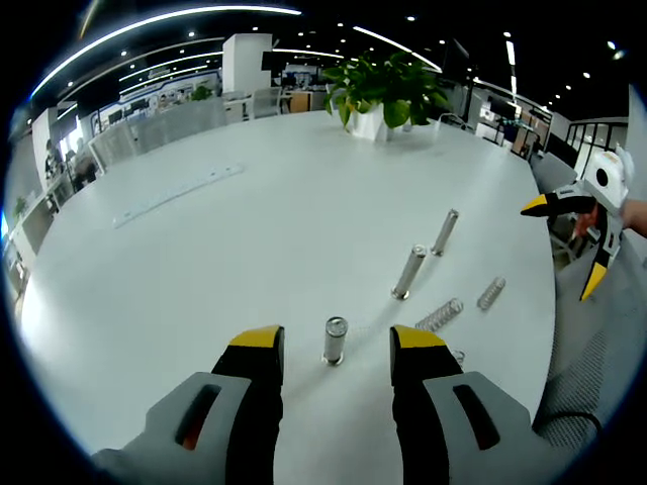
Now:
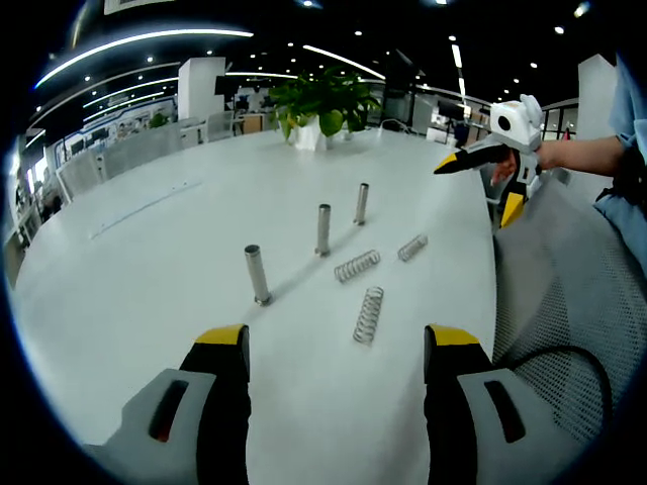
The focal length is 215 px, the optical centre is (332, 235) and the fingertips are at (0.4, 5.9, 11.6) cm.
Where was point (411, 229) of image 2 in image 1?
[487, 269]
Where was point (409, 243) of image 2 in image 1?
[489, 289]
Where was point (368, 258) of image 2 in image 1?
[450, 306]
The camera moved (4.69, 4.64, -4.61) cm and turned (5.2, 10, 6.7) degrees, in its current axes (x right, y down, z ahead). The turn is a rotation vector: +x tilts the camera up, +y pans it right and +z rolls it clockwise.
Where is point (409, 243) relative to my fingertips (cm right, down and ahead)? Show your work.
In image 1: (489, 289)
Lens distortion: too large to triangulate
Depth ≈ 24.5 cm
Right of the camera ≈ 9.3 cm
Down from the camera ≈ 0.8 cm
Offset = (right, down, depth) - fingertips = (9.3, 0.8, 24.5) - (0.4, 5.9, 11.6) = (8.9, -5.1, 12.9) cm
Between the fingers? no
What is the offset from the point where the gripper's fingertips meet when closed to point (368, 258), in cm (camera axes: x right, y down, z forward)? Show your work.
In image 1: (450, 306)
Lens distortion: too large to triangulate
Depth ≈ 22.5 cm
Right of the camera = (x - centre x) * depth / focal length = (368 - 332) * 22.5 / 215 = 3.8 cm
Down from the camera = (y - centre y) * depth / focal length = (258 - 235) * 22.5 / 215 = 2.4 cm
Offset = (right, down, depth) - fingertips = (3.8, 2.4, 22.5) - (0.4, 5.9, 11.6) = (3.4, -3.5, 10.9) cm
Between the fingers? no
